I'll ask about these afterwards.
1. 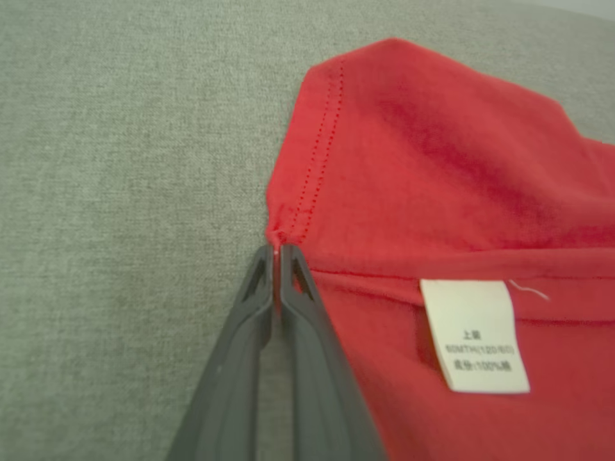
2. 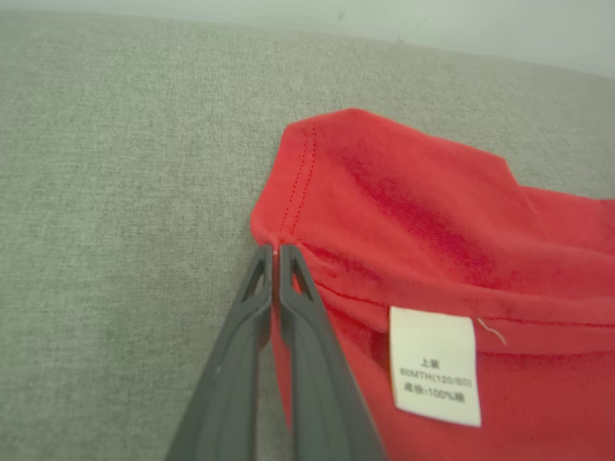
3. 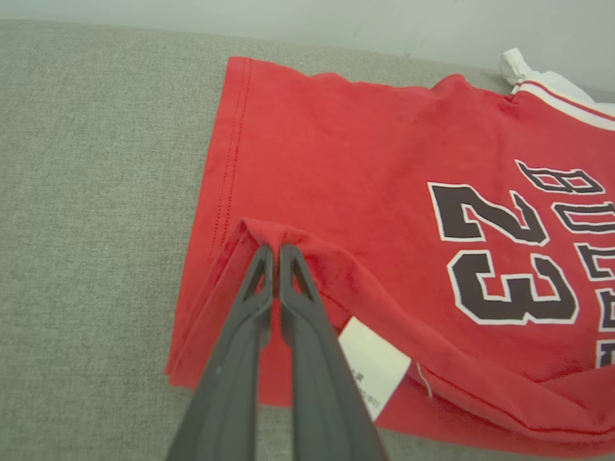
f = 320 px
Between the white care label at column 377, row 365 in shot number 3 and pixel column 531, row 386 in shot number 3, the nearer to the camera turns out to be the white care label at column 377, row 365 in shot number 3.
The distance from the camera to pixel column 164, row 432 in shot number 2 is 8.9 centimetres.
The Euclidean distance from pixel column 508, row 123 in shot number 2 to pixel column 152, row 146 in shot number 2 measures 20.8 centimetres.
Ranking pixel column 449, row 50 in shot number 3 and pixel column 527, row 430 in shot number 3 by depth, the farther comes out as pixel column 449, row 50 in shot number 3.
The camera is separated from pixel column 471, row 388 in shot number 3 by 13.5 centimetres.
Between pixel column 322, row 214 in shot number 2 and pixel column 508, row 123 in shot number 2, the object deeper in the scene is pixel column 508, row 123 in shot number 2.
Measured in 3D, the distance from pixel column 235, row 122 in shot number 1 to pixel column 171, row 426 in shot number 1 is 9.8 centimetres.
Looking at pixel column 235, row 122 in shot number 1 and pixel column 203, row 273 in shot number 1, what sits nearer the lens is pixel column 203, row 273 in shot number 1.
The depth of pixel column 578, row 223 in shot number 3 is 22.0 centimetres.
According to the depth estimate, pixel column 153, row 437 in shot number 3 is 11.9 centimetres from the camera.
